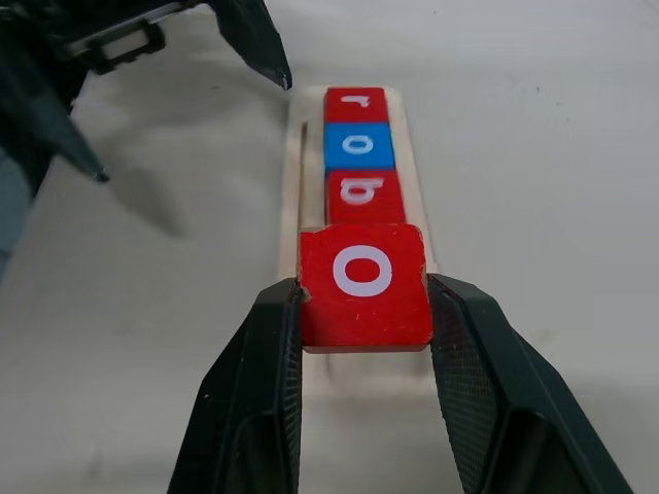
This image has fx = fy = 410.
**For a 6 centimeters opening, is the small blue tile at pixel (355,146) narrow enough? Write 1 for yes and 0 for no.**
1

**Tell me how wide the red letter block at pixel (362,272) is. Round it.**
around 3 centimeters

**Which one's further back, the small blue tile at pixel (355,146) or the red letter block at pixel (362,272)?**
the small blue tile

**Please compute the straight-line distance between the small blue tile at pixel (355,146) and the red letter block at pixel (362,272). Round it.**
around 11 centimeters

